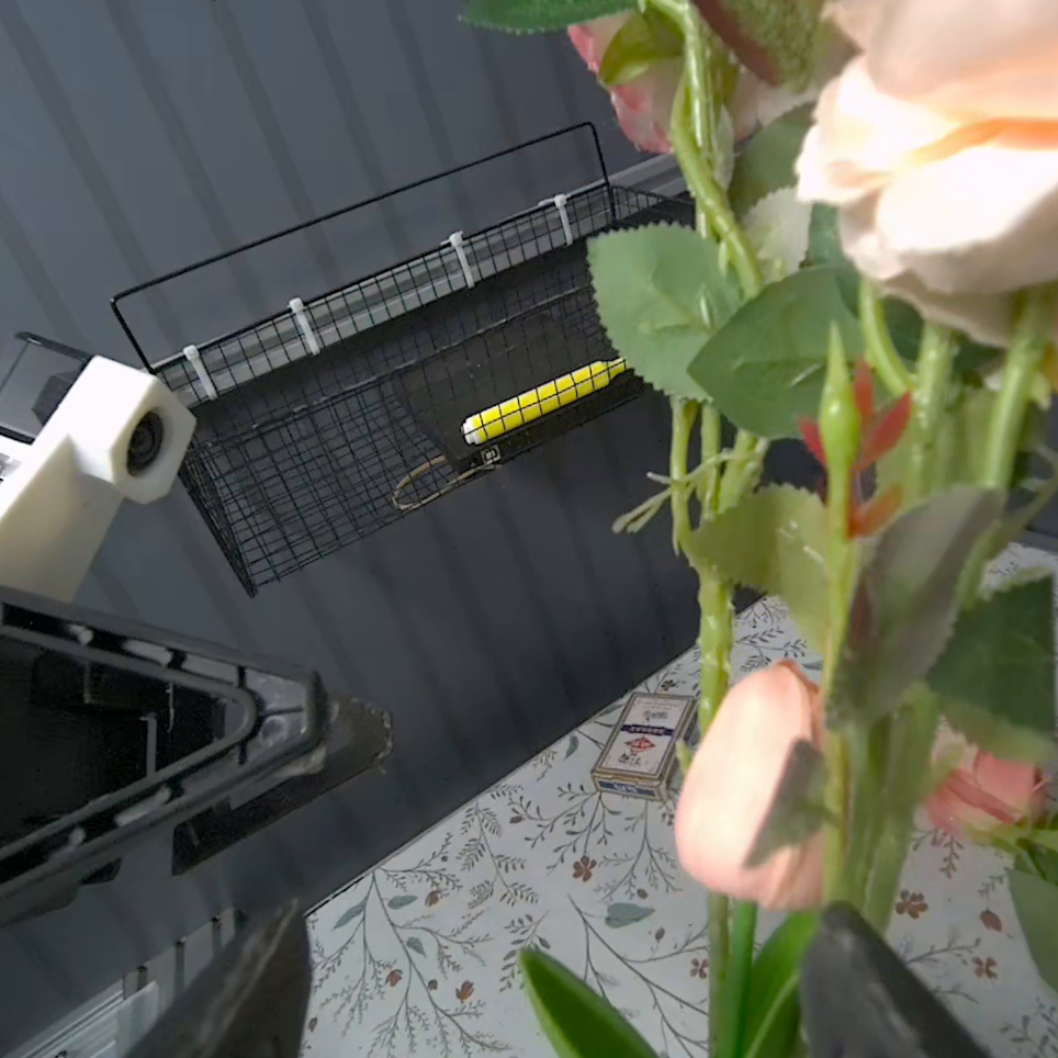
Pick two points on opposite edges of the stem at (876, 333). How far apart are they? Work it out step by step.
Real span ≈ 1.9 cm
Edge pixels: (859, 287), (899, 395)
Span in pixels = √((899 − 859)² + (395 − 287)²) = 115 px
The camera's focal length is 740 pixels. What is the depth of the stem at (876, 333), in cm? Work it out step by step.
Distance from the camera = focal length × real span ÷ span in pixels = 740 × 1.9 ÷ 115 = 12.2 cm
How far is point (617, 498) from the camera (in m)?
0.688
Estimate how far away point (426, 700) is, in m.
0.645
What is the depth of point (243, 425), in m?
0.516
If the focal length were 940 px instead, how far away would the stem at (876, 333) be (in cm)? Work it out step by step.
Distance from the camera = focal length × real span ÷ span in pixels = 940 × 1.9 ÷ 115 = 15.5 cm
